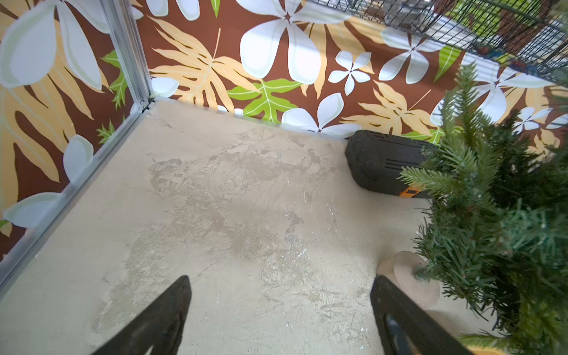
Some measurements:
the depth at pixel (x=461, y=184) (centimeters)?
19 centimeters

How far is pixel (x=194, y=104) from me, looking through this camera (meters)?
0.51 meters

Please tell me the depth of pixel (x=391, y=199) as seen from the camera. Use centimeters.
46 centimeters

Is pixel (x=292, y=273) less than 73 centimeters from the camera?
yes

